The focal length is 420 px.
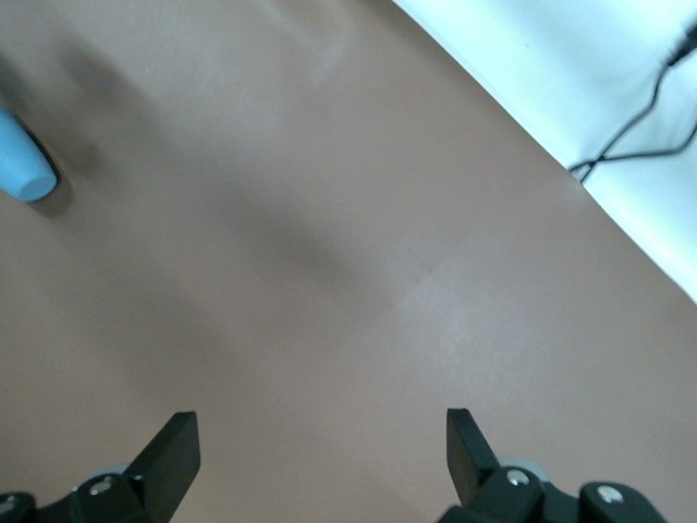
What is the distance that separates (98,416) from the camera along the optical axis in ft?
1.848

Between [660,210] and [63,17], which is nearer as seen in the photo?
[660,210]

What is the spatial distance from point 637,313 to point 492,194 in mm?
231

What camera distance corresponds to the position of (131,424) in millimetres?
560

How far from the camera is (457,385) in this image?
0.532 meters

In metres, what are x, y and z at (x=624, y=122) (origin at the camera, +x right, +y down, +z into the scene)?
(0.333, -0.171, 0.508)

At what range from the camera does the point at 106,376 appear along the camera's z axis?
56.3 centimetres

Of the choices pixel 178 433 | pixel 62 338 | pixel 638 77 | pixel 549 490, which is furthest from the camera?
pixel 62 338

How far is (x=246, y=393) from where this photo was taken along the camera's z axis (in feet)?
1.806

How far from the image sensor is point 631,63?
1.629 ft

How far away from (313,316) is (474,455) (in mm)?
439

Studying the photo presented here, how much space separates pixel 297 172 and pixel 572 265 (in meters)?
0.367

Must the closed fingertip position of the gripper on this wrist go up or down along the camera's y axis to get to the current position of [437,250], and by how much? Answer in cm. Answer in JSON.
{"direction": "up", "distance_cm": 7.6}

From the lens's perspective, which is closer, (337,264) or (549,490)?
(549,490)

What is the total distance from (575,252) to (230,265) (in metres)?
0.441

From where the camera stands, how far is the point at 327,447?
543mm

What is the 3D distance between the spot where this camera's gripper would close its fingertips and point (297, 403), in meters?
0.406

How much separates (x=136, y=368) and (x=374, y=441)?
32.9 cm

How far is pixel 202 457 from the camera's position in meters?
0.553

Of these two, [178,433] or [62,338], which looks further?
[62,338]

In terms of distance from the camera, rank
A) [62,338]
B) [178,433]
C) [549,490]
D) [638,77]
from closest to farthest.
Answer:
[549,490] → [178,433] → [638,77] → [62,338]

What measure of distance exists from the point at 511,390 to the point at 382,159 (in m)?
0.335

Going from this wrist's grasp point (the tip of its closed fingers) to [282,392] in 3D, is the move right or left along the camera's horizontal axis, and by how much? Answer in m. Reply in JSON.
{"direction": "left", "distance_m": 0.078}

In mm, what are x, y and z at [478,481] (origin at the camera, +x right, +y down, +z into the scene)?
(34, 58, 112)

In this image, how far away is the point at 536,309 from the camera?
52.6cm

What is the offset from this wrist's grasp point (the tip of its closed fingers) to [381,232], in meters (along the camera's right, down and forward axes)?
(0.050, -0.099, 0.378)

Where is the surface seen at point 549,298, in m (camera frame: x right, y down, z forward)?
(0.248, 0.044, 0.525)
